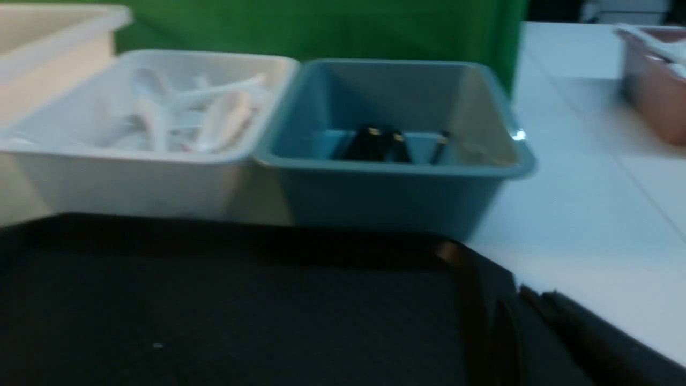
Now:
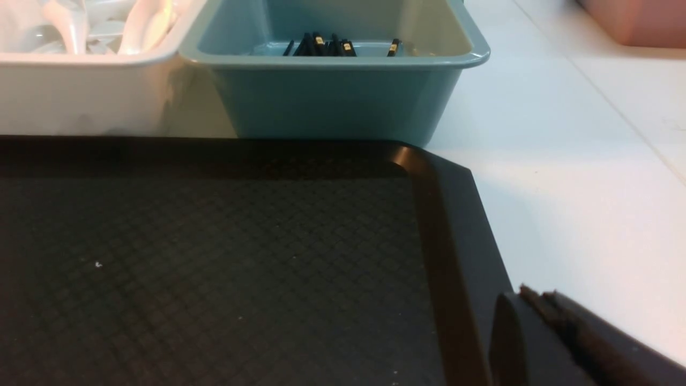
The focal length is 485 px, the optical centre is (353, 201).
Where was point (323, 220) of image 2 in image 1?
[367, 312]
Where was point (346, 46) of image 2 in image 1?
[398, 137]
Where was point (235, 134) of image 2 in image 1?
[291, 222]
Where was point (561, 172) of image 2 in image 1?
[606, 277]
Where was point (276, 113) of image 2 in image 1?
[330, 206]
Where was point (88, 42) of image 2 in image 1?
[169, 132]
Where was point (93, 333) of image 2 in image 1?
out of view
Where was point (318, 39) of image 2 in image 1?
[373, 130]
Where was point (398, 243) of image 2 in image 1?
[438, 342]
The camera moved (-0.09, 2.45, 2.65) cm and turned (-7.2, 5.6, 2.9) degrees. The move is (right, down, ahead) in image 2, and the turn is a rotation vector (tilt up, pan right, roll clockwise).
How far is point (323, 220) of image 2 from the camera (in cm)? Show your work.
Same point in image 1: (367, 312)
Lens distortion: small
Without the rotation = (367, 312) rotated by (7.2, -5.6, -2.9) degrees = (324, 250)
Parallax in y = 250 − 220 = 30 px
Pixels from centre = 250 − 201 = 49 px
Depth = (focal length × move down − pixels from centre × move ahead) / parallax = (485 × 2.45 − 49 × 2.65) / 30 = (1188.25 − 129.85) / 30 = 1058.4 / 30 = 35.3 cm
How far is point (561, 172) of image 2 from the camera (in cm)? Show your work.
Same point in image 1: (606, 277)
Lens distortion: small
Without the rotation = (606, 277) rotated by (7.2, -5.6, -2.9) degrees = (548, 202)
Parallax in y = 202 − 172 = 30 px
Pixels from centre = 202 − 201 = 1 px
Depth = (focal length × move down − pixels from centre × move ahead) / parallax = (485 × 2.45 − 1 × 2.65) / 30 = (1188.25 − 2.65) / 30 = 1185.6 / 30 = 39.5 cm
